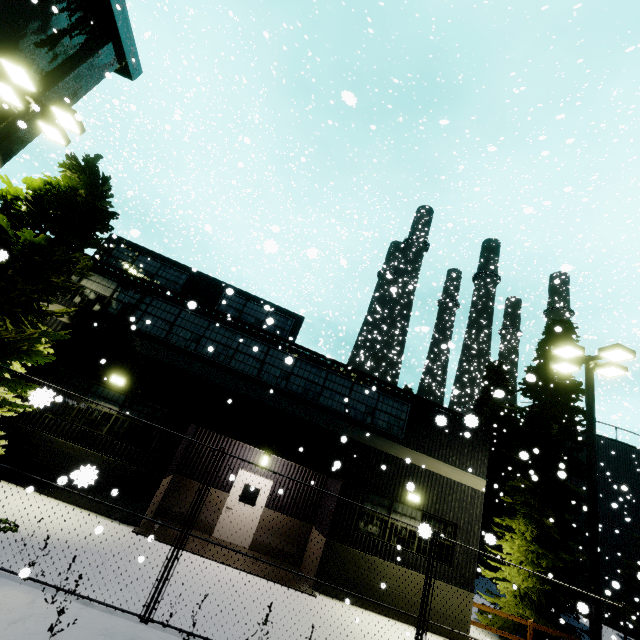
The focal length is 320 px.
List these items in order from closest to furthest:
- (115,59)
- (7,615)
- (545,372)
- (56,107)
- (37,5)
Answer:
(7,615) → (56,107) → (37,5) → (115,59) → (545,372)

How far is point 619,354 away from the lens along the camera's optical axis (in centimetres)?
1027

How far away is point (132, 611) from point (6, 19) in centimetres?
1591

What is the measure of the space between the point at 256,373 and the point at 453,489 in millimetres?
9307

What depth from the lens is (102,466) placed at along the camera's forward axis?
10.5m

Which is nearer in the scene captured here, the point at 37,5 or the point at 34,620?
the point at 34,620

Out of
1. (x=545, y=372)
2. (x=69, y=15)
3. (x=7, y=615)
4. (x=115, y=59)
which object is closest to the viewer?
(x=7, y=615)

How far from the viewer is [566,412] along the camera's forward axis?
21.8m

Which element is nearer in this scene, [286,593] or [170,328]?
[286,593]

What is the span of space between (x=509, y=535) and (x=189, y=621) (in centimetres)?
1531

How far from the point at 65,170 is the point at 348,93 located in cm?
1114

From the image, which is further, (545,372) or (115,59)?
(545,372)

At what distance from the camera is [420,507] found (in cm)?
1248

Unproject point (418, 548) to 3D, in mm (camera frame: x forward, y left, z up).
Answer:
(12070, -3715, -8619)

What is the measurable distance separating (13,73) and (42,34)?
3497 millimetres

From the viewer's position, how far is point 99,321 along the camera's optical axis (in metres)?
12.1

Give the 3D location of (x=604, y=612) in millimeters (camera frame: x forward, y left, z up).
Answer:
(20453, -18184, -18695)

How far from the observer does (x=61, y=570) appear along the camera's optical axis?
6402 millimetres

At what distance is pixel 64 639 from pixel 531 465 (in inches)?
754

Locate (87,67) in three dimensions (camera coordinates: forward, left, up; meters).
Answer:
(12.05, 8.76, 9.51)

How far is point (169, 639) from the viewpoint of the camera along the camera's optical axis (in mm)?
5605

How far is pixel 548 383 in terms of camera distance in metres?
22.2

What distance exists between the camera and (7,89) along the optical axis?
9.27 meters
